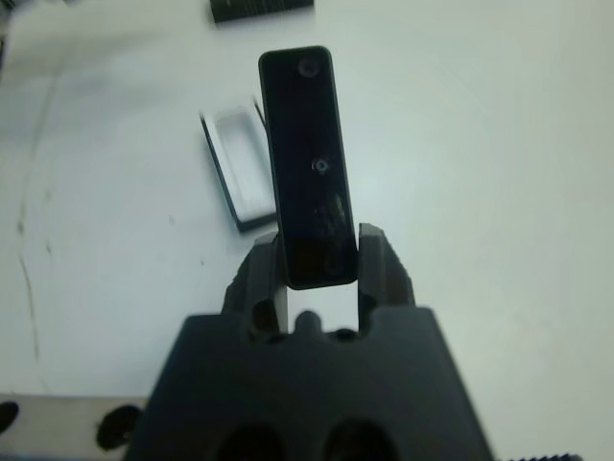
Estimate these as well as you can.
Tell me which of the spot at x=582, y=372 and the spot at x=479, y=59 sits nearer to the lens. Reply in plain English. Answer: Measured from the camera, the closer of the spot at x=582, y=372 and the spot at x=479, y=59 is the spot at x=582, y=372.
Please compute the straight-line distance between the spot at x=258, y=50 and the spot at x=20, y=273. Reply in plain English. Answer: The real-world distance between the spot at x=258, y=50 and the spot at x=20, y=273 is approximately 28.3 cm.
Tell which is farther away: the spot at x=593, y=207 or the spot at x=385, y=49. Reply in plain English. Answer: Of the spot at x=593, y=207 and the spot at x=385, y=49, the one farther from the camera is the spot at x=385, y=49.
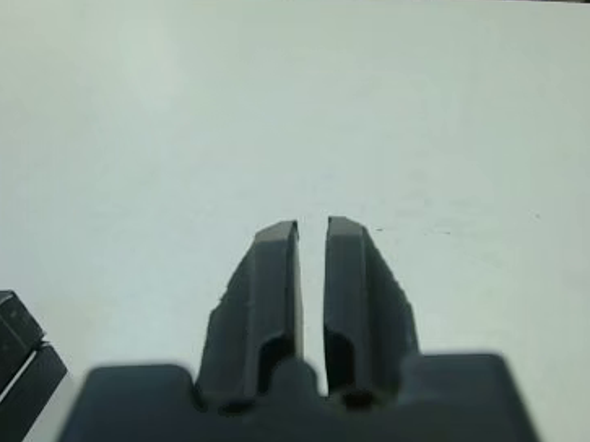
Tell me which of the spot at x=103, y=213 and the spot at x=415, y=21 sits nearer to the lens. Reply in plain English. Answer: Measured from the camera, the closer of the spot at x=103, y=213 and the spot at x=415, y=21 is the spot at x=103, y=213.
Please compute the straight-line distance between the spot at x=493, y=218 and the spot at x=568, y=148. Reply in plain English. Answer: The real-world distance between the spot at x=493, y=218 and the spot at x=568, y=148 is approximately 10.1 cm.
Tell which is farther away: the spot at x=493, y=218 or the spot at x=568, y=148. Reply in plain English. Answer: Of the spot at x=493, y=218 and the spot at x=568, y=148, the one farther from the camera is the spot at x=568, y=148.
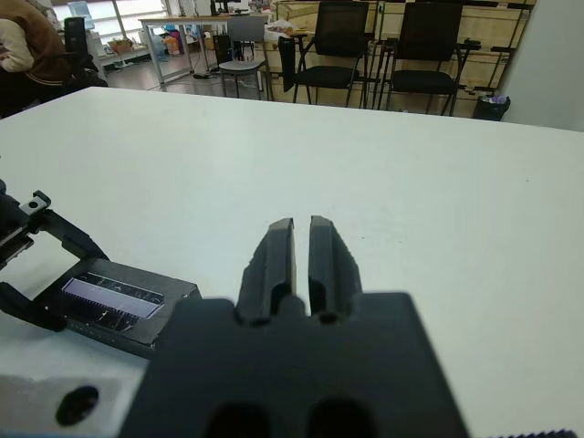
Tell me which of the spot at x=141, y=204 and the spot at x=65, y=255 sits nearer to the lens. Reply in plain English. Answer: Measured from the camera, the closer of the spot at x=141, y=204 and the spot at x=65, y=255 is the spot at x=65, y=255.
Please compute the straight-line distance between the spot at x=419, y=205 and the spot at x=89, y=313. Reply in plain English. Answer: The real-world distance between the spot at x=419, y=205 and the spot at x=89, y=313 is approximately 31.2 cm.
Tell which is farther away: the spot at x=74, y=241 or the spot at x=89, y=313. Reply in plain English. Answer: Of the spot at x=74, y=241 and the spot at x=89, y=313, the one farther from the camera is the spot at x=74, y=241.
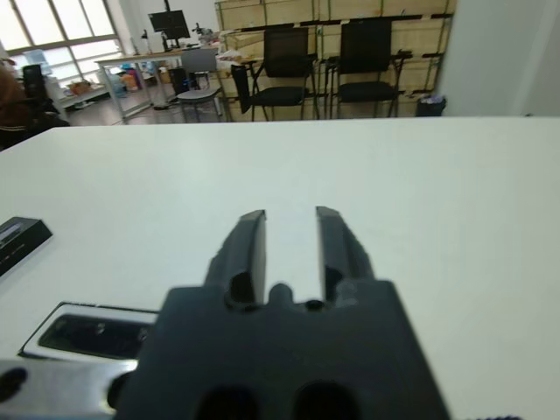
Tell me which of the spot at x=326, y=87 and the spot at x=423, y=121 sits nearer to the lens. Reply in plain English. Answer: Measured from the camera, the closer of the spot at x=326, y=87 and the spot at x=423, y=121 is the spot at x=423, y=121.
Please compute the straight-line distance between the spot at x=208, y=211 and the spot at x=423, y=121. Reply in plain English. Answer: The real-world distance between the spot at x=208, y=211 and the spot at x=423, y=121 is approximately 50.0 cm.
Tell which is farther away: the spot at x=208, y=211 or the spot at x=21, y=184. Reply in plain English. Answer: Of the spot at x=208, y=211 and the spot at x=21, y=184, the one farther from the camera is the spot at x=21, y=184.
